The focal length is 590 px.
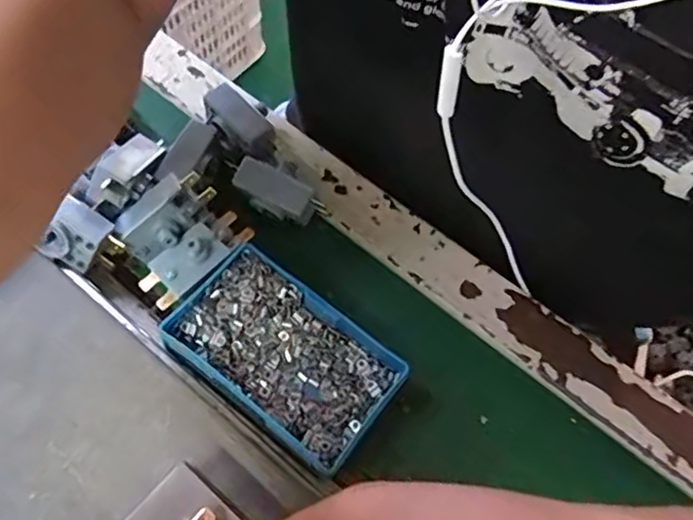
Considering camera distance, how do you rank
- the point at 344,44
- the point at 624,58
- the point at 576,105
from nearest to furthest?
the point at 624,58 < the point at 576,105 < the point at 344,44

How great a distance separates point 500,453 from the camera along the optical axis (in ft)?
1.045

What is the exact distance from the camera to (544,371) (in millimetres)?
332

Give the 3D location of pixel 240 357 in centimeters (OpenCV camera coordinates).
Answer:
(-5.7, 5.2, 31.3)

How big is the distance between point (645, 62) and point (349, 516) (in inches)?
7.47

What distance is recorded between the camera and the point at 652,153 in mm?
250

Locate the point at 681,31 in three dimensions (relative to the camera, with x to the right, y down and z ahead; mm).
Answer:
(114, -78, 206)

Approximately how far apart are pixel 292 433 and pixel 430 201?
161 millimetres

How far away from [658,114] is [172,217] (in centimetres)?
23.6

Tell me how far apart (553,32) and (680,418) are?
0.706ft

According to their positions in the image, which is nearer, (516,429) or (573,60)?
(573,60)

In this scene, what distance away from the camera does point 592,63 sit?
0.762 feet

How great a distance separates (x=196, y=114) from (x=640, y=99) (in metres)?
0.262

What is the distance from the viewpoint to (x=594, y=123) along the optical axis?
0.259 meters

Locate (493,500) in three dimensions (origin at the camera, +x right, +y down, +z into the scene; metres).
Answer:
(0.042, 0.069, 0.172)

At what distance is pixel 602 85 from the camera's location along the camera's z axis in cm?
23.8

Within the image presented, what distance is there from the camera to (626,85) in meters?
0.232

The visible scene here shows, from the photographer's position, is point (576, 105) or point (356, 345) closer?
point (576, 105)

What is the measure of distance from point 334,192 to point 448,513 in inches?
9.22

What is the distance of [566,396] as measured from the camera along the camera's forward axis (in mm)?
325

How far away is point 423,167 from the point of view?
35.3 cm

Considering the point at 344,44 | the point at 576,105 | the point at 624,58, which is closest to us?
the point at 624,58

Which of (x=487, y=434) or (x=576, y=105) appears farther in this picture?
(x=487, y=434)
